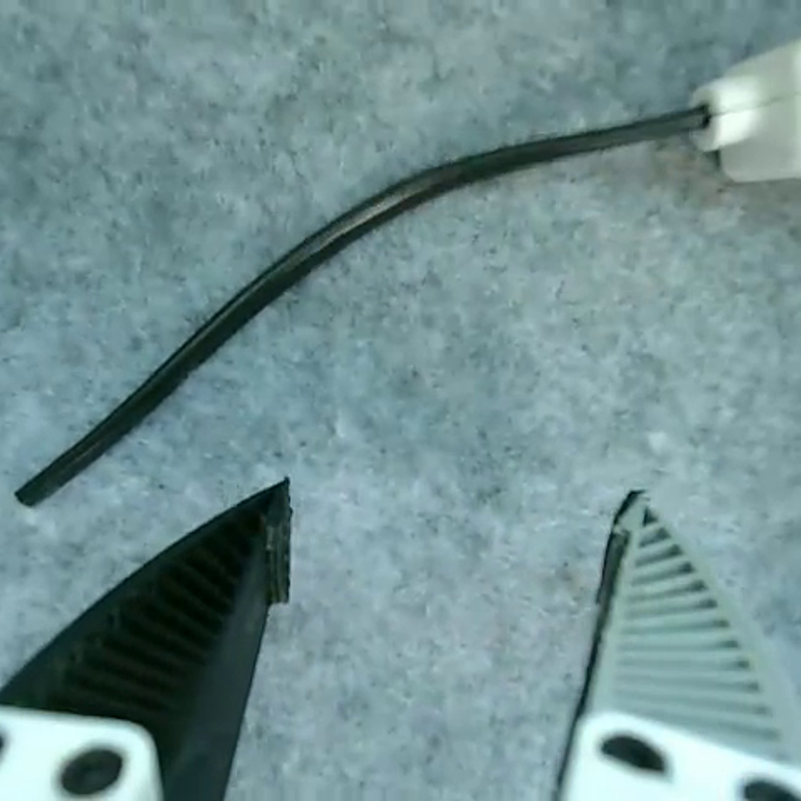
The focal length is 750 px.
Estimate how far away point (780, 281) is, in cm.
13.5
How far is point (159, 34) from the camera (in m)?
0.13
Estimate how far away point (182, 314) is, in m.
0.13
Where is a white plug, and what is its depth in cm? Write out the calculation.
Position in the image: (778, 107)
Opposite edges: (771, 50), (776, 177)
Size in the image = √((776 - 771)² + (177 - 50)²) = 127 px
Actual size ≈ 1.9 cm
Depth = focal length × actual size / size in the image = 750 × 1.9 / 127 = 11.2 cm
